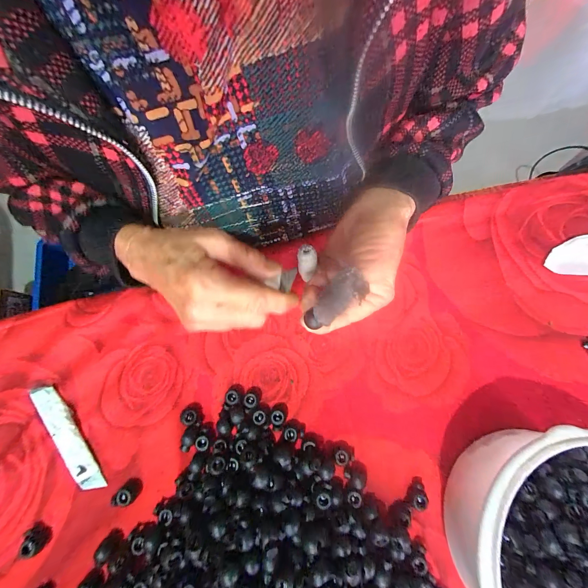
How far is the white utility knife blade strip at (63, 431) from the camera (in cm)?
23.1
